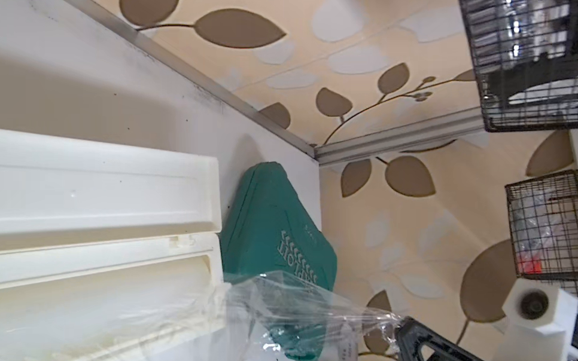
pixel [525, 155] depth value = 77.0 centimeters.
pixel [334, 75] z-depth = 63.9 centimeters.
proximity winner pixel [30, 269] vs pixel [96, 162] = Pixel [30, 269].
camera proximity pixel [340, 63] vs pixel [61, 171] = Pixel [61, 171].
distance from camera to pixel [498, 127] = 41.4 centimeters.
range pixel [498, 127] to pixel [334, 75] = 27.4 centimeters.
